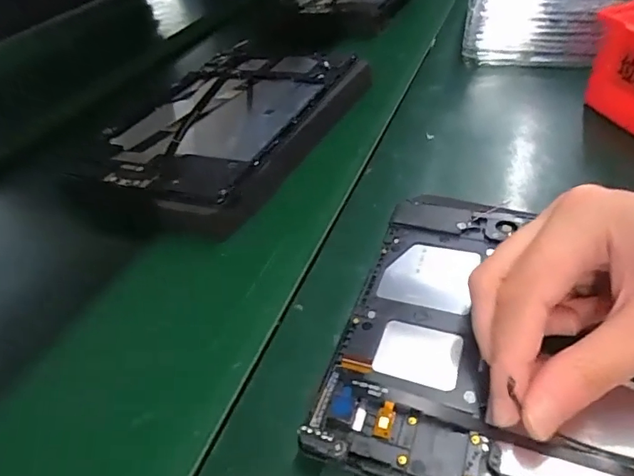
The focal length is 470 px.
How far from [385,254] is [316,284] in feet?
0.136

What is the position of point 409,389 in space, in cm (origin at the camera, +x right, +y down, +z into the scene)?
(3.5, 5.7, 17.8)

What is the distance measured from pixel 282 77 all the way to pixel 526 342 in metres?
0.339

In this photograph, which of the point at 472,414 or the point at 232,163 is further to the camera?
the point at 232,163

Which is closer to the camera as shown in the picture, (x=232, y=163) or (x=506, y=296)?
(x=506, y=296)

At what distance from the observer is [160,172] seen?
31.6 cm

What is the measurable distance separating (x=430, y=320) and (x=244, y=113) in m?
0.254

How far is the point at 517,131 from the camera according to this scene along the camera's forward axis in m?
0.368

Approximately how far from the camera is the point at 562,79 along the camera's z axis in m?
0.415

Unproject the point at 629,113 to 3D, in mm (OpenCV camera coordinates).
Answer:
(218, -87, 329)

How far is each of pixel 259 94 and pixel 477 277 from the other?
0.937ft

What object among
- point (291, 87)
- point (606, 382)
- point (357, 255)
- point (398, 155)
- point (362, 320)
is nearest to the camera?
point (606, 382)

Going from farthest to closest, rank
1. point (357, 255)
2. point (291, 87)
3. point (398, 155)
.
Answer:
point (291, 87)
point (398, 155)
point (357, 255)

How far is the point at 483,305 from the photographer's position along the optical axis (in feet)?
0.582

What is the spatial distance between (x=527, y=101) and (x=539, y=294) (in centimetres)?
29.9

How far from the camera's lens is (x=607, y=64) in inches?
13.07

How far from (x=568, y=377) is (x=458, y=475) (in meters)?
0.048

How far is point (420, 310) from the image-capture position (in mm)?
211

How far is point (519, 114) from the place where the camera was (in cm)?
38.8

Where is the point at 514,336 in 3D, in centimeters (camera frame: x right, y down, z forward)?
(6.6, 3.3, 15.9)

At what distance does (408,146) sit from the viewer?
0.350 metres

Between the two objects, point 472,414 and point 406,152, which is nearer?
point 472,414

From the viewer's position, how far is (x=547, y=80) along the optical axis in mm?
420
